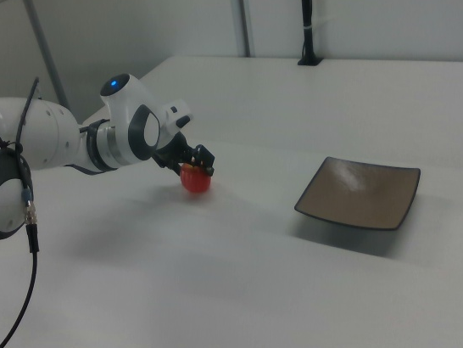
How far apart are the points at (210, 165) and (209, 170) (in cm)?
3.5
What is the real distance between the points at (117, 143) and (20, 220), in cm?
35.1
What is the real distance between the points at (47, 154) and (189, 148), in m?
0.461
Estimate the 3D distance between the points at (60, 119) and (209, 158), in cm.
48.0
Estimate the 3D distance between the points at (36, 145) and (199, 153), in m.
0.478
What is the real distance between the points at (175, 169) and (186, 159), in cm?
8.9
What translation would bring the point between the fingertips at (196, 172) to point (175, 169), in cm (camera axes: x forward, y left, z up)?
0.3, 5.0, 0.8
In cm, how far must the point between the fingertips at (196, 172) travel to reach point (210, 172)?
5.2
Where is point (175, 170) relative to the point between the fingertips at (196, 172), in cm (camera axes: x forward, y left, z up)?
0.0, 5.2, 0.6
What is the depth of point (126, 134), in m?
0.971
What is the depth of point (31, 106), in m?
0.745
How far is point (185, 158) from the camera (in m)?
1.187
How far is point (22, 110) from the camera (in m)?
0.724
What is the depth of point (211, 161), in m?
1.188
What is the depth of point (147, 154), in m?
1.001
